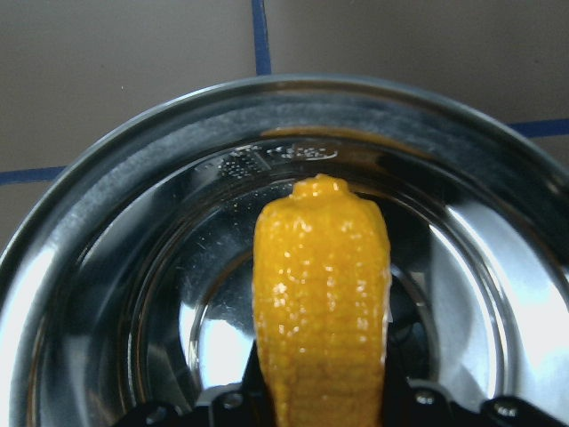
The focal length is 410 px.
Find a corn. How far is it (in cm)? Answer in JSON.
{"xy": [323, 277], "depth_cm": 12.0}
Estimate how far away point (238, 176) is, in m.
0.187
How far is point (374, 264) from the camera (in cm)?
12.0
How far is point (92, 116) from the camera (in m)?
0.281
